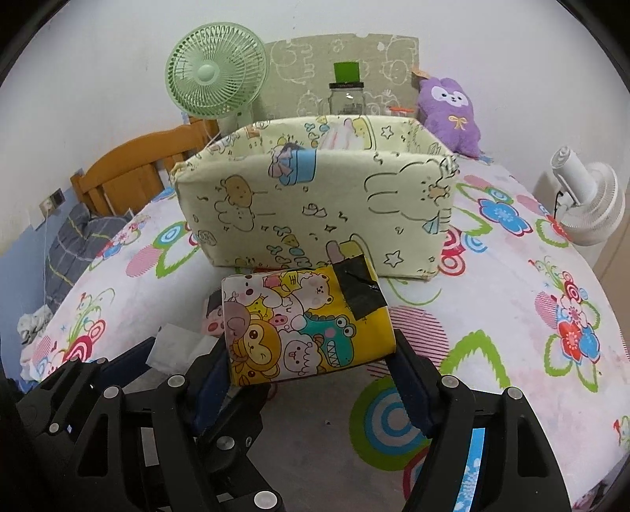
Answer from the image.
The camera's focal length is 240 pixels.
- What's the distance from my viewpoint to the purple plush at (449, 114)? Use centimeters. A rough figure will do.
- about 37 centimeters
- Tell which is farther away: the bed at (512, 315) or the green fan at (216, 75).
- the green fan
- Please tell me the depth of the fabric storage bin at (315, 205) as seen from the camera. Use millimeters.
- about 144 millimeters
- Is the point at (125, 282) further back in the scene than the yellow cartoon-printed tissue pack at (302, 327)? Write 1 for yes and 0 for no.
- 1
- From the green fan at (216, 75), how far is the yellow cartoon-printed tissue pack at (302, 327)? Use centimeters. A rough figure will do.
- about 46 centimeters
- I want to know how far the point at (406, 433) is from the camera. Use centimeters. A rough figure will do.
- about 10 centimeters
